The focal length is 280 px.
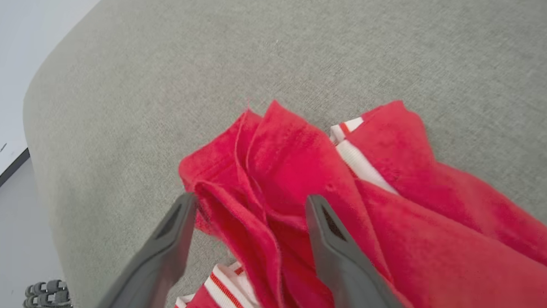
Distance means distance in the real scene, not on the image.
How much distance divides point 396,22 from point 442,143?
10.5 centimetres

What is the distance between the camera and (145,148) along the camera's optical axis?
24.0 centimetres

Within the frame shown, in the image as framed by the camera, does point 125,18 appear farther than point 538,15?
Yes

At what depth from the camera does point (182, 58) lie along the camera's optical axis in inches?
10.75

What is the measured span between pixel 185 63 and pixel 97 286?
21.1 centimetres

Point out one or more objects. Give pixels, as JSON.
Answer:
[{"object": "red garment", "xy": [362, 211]}]

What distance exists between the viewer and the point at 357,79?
202 millimetres

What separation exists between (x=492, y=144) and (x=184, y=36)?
10.85 inches

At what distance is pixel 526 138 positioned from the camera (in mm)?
159

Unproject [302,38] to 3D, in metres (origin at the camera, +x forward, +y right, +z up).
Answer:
(0.234, 0.024, 0.096)

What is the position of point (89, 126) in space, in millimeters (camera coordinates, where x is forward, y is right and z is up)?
(284, -200, 30)

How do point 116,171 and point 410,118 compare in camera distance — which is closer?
point 410,118

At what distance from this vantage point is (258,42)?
0.248 m

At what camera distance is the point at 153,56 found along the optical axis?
0.961 feet

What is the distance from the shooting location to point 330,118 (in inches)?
7.67

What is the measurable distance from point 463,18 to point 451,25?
0.033 feet

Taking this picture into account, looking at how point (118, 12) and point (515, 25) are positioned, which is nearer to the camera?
point (515, 25)

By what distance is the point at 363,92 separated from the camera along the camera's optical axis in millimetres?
196
